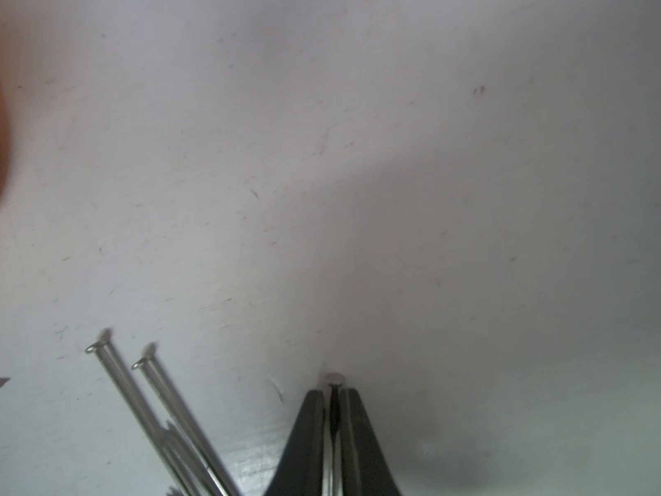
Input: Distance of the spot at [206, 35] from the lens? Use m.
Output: ~0.104 metres
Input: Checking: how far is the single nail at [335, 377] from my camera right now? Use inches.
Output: ~3.8 inches
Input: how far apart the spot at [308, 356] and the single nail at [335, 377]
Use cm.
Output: ~1.1 centimetres
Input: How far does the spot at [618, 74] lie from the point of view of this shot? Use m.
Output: ~0.089 metres
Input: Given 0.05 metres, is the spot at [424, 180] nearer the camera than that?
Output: No
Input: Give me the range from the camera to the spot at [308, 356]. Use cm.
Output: ~9.9 centimetres
